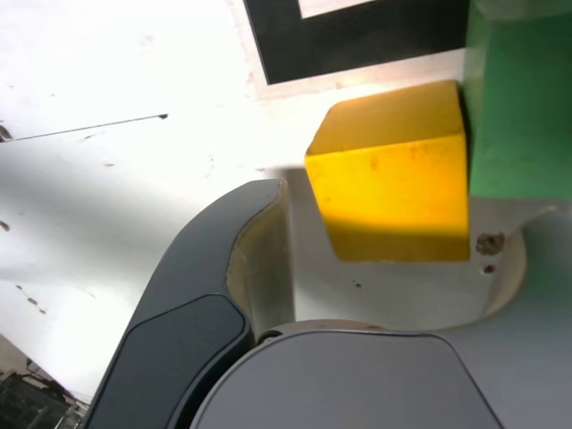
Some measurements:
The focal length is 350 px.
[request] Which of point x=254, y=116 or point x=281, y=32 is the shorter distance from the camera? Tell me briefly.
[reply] Point x=281, y=32 sits closer.
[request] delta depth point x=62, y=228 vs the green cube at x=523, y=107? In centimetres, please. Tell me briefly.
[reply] Roughly 16.6 cm farther from the camera.
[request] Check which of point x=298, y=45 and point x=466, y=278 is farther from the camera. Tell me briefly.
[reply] Point x=466, y=278 is deeper.
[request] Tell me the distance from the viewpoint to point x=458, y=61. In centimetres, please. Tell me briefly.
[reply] 10.4 cm, roughly.
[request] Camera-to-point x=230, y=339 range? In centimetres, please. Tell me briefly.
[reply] I'd say 6.6 cm.
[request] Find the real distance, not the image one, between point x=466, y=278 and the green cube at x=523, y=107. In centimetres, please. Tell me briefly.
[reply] Looks like 10.2 cm.
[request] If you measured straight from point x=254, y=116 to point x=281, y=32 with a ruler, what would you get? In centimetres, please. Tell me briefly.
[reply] Roughly 3.3 cm in a straight line.
